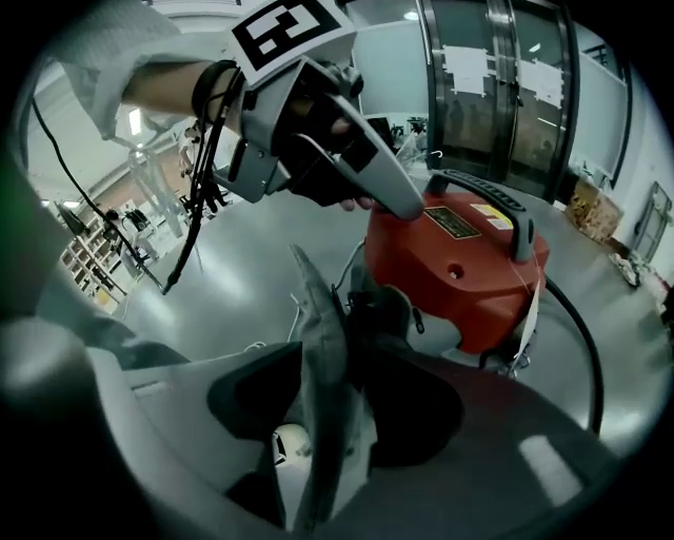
### Estimate depth: the spot at pixel (337,245).
It's about 0.89m away.

### depth from camera for the spot at pixel (262,133)
Approximately 0.10m.

### Which is farther out, the spot at pixel (413,176) or the spot at pixel (342,214)?
The spot at pixel (413,176), it's more distant.

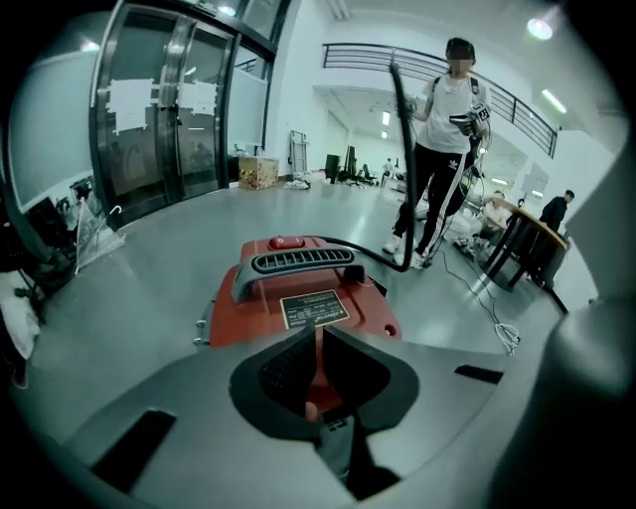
### Estimate depth: the spot at pixel (231,129).
It's about 1.73m away.

### depth from camera for the spot at pixel (372,168)
Approximately 6.73m.

### Which is farther out, the spot at pixel (280,229) or the spot at pixel (439,319)?
The spot at pixel (280,229), it's more distant.

